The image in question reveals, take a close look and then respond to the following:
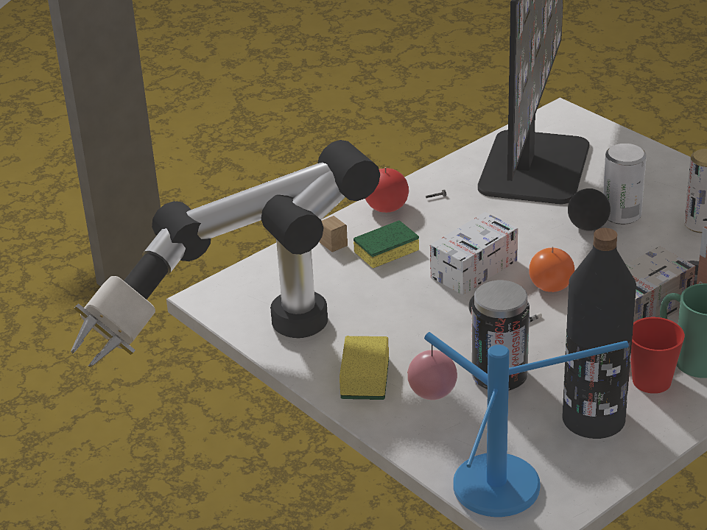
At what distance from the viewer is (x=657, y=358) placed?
6.942 feet

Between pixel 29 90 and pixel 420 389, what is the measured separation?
9.901ft

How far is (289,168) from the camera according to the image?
4.27m

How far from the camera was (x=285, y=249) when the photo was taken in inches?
87.87

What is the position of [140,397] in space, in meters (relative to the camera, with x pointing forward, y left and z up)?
(3.470, 0.489, -0.305)

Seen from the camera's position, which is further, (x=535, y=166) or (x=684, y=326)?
(x=535, y=166)

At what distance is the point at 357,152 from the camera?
2.22m

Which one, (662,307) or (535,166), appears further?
(535,166)

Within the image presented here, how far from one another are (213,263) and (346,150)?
67.74 inches

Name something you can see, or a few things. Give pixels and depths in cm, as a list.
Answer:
- sponge (386,244): 245.2 cm
- ball (431,375): 198.9 cm

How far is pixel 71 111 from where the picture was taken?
11.603 ft

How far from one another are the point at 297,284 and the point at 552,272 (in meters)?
0.40

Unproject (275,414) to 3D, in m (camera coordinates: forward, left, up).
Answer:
(3.402, 0.176, -0.337)

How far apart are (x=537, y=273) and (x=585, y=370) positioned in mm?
340

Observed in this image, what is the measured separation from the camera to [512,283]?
214.6 centimetres

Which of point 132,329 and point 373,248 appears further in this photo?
point 373,248

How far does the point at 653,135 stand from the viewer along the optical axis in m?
4.33

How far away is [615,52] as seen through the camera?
475.8cm
